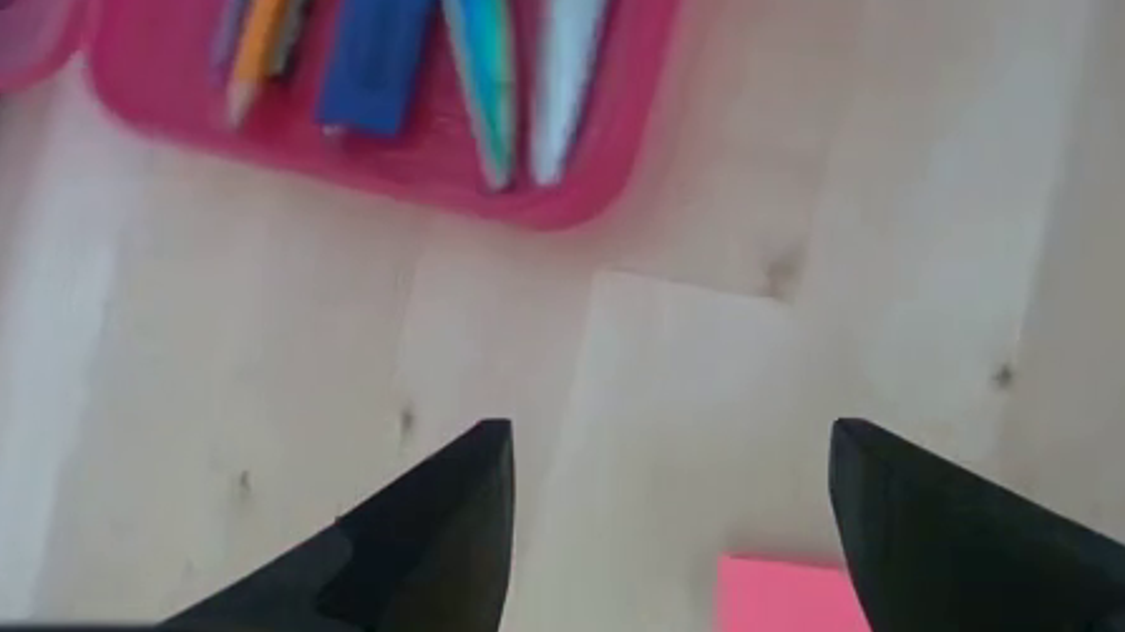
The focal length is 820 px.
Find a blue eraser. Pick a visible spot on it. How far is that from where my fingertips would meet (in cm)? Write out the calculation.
Where the fingertips would meet: pixel (678, 459), depth ≈ 11.0 cm
Blue eraser: pixel (386, 3), depth ≈ 20.5 cm
Ahead = object depth − fingertip depth = 20.5 − 11.0 = 9.5 cm
Right of the fingertips ≈ -6.5 cm
Down from the fingertips ≈ -9.8 cm
Straight-line distance = √(ahead² + right² + down²) = √(9.5² + (-6.5)² + (-9.8)²) = 15.1 cm
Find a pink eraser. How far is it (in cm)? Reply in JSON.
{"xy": [789, 613], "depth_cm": 17.0}
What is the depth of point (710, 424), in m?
0.184
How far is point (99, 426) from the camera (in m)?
0.229
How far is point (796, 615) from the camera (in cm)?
16.9
